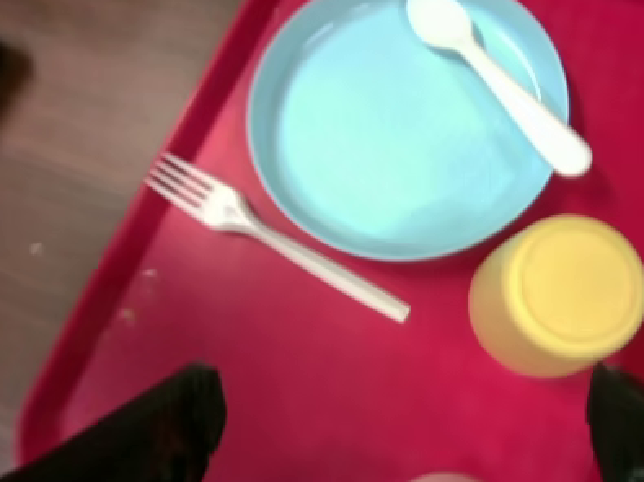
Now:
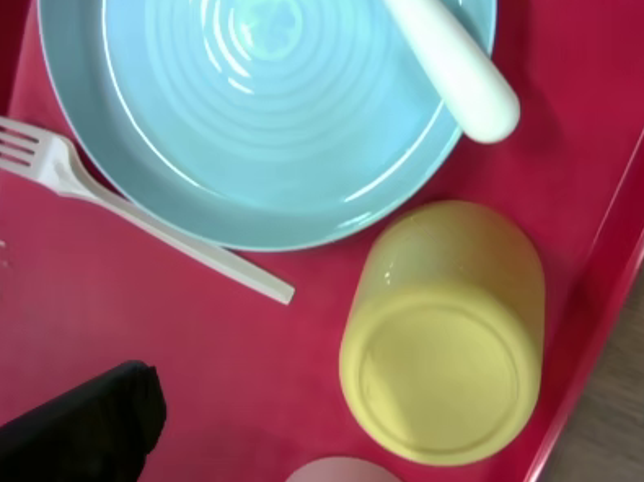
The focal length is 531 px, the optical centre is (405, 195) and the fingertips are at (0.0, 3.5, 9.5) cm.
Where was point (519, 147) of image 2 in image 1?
[584, 197]
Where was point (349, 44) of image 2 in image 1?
[462, 129]
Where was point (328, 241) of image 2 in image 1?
[446, 253]
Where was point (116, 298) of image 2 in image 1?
[245, 318]
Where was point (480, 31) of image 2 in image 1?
[556, 117]
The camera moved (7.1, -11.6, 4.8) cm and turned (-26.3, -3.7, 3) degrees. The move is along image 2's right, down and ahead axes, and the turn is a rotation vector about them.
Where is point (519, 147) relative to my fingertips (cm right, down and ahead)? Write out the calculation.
Same point in image 1: (584, 197)
Lens distortion: small
Corrected for the turn = (584, 197) rotated by (26.3, 3.7, -3) degrees = (641, -81)
Disparity in y = -81 − 147 = -228 px
Pixels from centre = -81 − 195 = -276 px
Depth = (focal length × move down − pixels from centre × move ahead) / disparity = (531 × (-11.6) − (-276) × 4.8) / (-228) = (-6159.6 − (-1324.8)) / (-228) = -4834.8 / (-228) = 21.2 cm
Right of the camera = (x − centre x) × depth / focal length = (519 − 405) × 21.2 / 531 = 4.6 cm
Down from the camera = (y − centre y) × depth / focal length = (147 − 195) × 21.2 / 531 = -1.9 cm
Offset = (right, down, depth) − fingertips = (4.6, -1.9, 21.2) − (0.0, 3.5, 9.5) = (4.6, -5.4, 11.7) cm
Between the fingers? no
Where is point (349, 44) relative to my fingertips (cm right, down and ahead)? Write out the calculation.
Same point in image 1: (462, 129)
Lens distortion: small
Corrected for the turn = (462, 129) rotated by (26.3, 3.7, -3) degrees = (500, -162)
Disparity in y = -162 − 44 = -206 px
Pixels from centre = -162 − 195 = -357 px
Depth = (focal length × move down − pixels from centre × move ahead) / disparity = (531 × (-11.6) − (-357) × 4.8) / (-206) = (-6159.6 − (-1713.6)) / (-206) = -4446 / (-206) = 21.6 cm
Right of the camera = (x − centre x) × depth / focal length = (349 − 405) × 21.6 / 531 = -2.3 cm
Down from the camera = (y − centre y) × depth / focal length = (44 − 195) × 21.6 / 531 = -6.1 cm
Offset = (right, down, depth) − fingertips = (-2.3, -6.1, 21.6) − (0.0, 3.5, 9.5) = (-2.3, -9.6, 12.1) cm
Between the fingers? no
